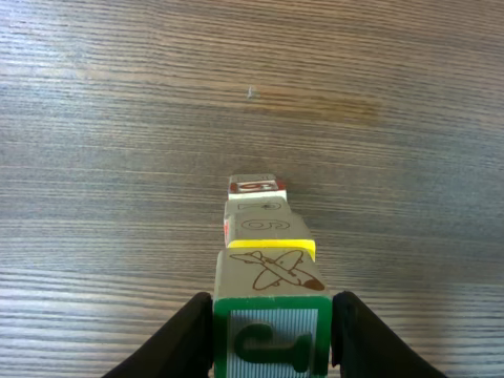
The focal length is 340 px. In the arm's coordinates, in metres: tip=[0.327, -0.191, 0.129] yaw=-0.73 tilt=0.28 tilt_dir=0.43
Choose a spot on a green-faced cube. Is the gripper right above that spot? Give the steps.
Green-faced cube: at (271, 290)
Where the gripper would land: (274, 310)
Gap right in the picture ≈ -0.002 m
Gap up in the picture ≈ 0.009 m
Picture right, in the arm's axes = (cos(yaw), sin(yaw)) = (cos(-0.73), sin(-0.73)) = (0.745, -0.667)
Picture up, in the arm's axes = (-sin(yaw), cos(yaw)) = (0.667, 0.745)
Move = gap right × picture right + gap up × picture up = -0.002 × (0.745, -0.667) + 0.009 × (0.667, 0.745) = (0.005, 0.008) m
New position = tip + move = (0.327, -0.191) + (0.005, 0.008) = (0.332, -0.183) m
Distance to move = √(0.005² + 0.008²) = 0.009 m
Lined up (within 0.02 m)? 0.009 < 0.02, so yes
